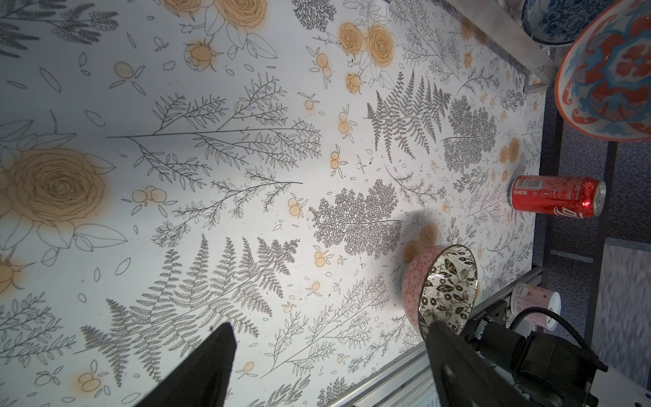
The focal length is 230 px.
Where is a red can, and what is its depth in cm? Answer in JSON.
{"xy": [556, 200], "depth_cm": 38.5}
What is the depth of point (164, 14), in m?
0.155
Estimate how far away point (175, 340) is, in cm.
17.7
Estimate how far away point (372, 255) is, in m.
0.277
